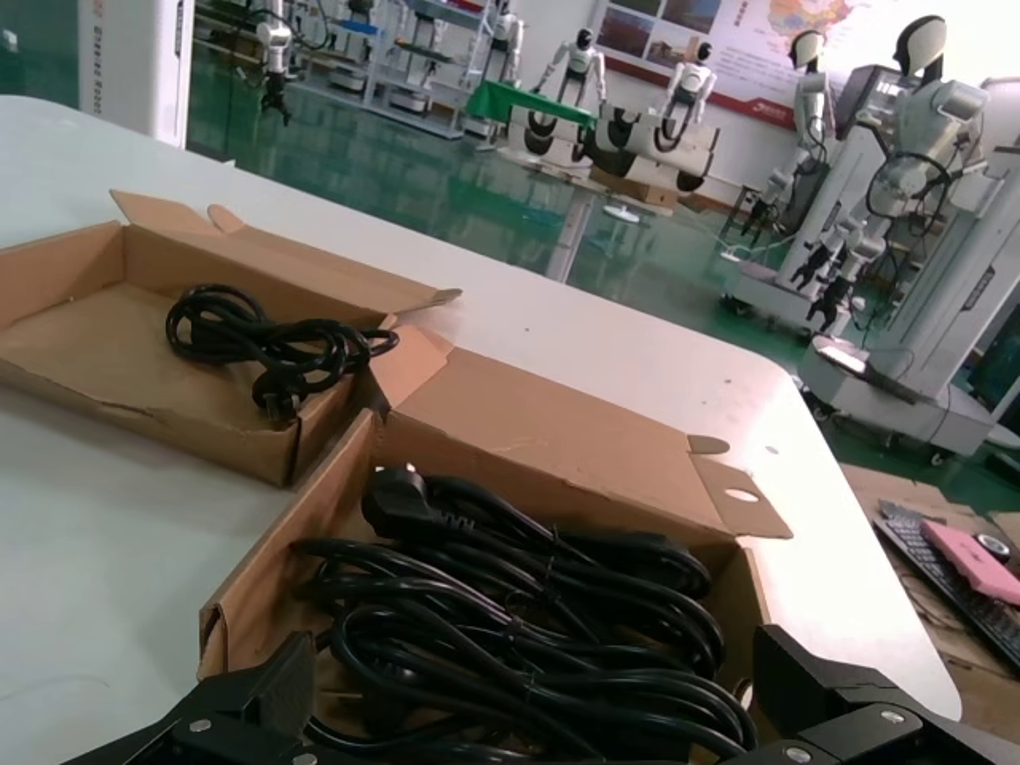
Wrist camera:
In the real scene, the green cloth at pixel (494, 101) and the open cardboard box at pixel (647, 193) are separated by 2636 millimetres, point to point.
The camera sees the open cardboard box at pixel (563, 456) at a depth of 424 millimetres.
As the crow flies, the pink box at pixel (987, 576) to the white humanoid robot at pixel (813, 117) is 2106 millimetres.
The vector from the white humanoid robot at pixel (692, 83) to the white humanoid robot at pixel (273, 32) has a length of 2864 millimetres.
